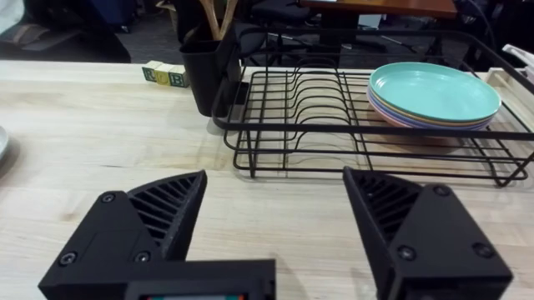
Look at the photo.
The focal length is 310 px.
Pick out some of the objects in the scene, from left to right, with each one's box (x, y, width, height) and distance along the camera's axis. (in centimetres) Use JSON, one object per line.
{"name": "white plate", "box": [0, 127, 9, 32], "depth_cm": 43.5}
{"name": "wooden alphabet block", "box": [142, 61, 21, 21], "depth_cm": 58.1}
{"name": "wooden alphabet block", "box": [154, 63, 20, 23], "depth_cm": 57.5}
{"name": "wooden alphabet block", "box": [169, 66, 20, 22], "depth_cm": 56.6}
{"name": "black office chair", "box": [170, 0, 96, 59], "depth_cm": 186.3}
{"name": "black utensil holder", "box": [180, 22, 61, 95], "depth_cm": 38.5}
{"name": "black wire dish rack", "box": [213, 28, 321, 159], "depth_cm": 50.5}
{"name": "turquoise plate", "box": [370, 62, 131, 60], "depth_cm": 47.2}

